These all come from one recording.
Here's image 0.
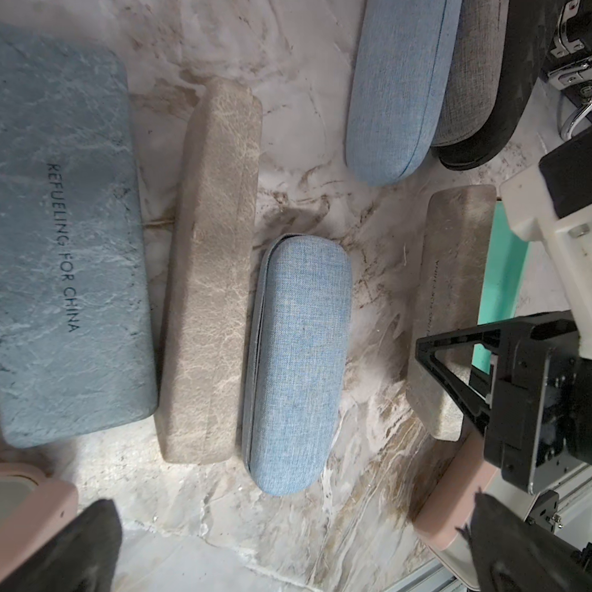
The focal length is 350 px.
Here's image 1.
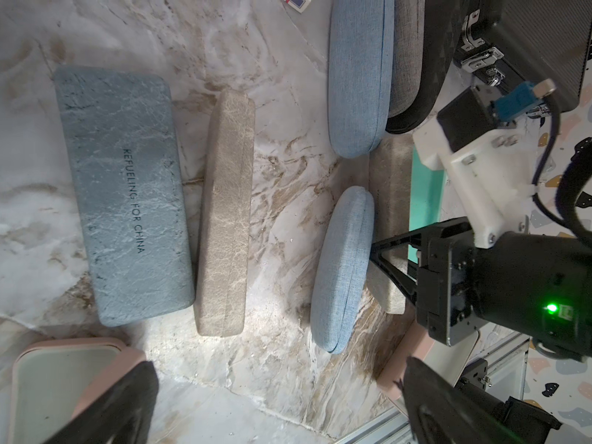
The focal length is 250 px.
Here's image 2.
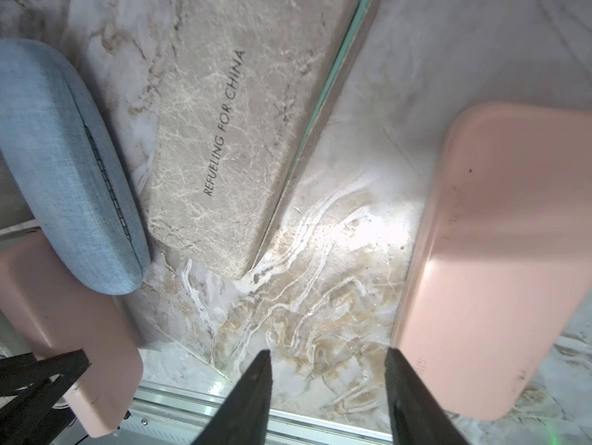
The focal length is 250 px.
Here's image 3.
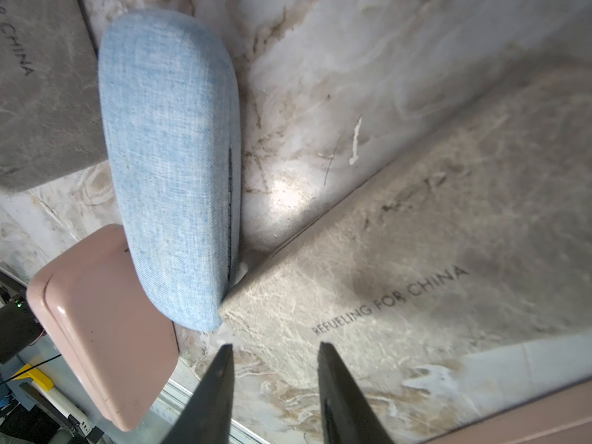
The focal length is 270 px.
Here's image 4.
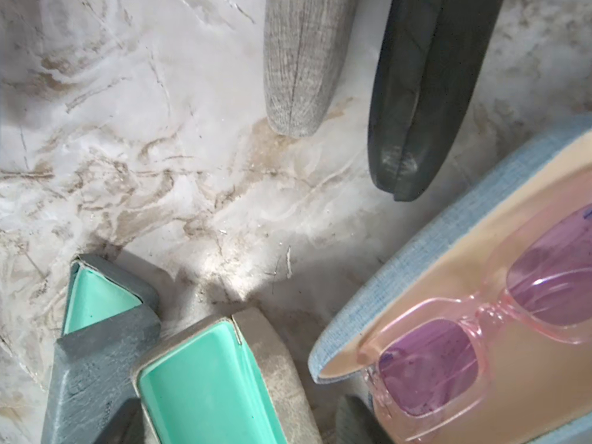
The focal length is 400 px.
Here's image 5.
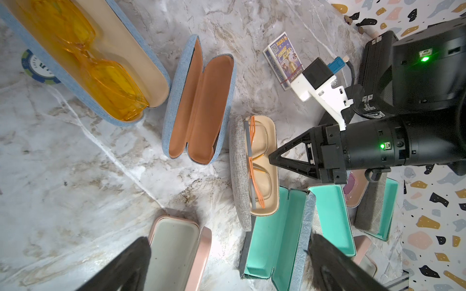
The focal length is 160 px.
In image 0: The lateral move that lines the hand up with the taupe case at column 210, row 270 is 3.6 centimetres to the left.
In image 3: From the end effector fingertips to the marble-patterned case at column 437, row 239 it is 6.5 centimetres.
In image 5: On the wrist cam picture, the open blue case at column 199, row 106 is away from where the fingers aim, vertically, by 3.2 centimetres up.
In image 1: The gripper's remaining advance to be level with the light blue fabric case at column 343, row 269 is 12.6 centimetres.
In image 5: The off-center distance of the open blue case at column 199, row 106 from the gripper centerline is 4.8 centimetres to the left.
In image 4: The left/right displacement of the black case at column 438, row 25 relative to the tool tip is 6.3 centimetres to the right.
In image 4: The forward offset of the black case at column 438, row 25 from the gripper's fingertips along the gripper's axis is 7.8 centimetres.
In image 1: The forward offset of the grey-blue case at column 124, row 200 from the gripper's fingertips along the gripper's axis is 9.7 centimetres.
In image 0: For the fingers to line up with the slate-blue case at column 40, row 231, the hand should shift 10.6 centimetres to the left.
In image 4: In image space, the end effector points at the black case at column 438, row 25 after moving up.
